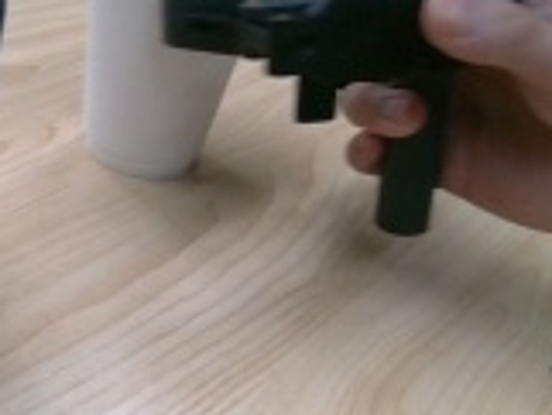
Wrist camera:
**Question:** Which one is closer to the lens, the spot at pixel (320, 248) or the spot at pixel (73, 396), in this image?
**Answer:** the spot at pixel (73, 396)

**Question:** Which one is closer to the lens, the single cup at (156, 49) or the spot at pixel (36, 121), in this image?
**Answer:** the single cup at (156, 49)

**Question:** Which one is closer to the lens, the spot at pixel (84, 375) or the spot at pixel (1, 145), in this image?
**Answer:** the spot at pixel (84, 375)

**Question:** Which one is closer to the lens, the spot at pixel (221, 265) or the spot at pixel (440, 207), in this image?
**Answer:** the spot at pixel (221, 265)

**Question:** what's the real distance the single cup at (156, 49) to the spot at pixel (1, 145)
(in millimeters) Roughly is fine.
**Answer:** 97 millimeters

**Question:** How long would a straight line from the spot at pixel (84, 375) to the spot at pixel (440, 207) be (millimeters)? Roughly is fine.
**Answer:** 242 millimeters

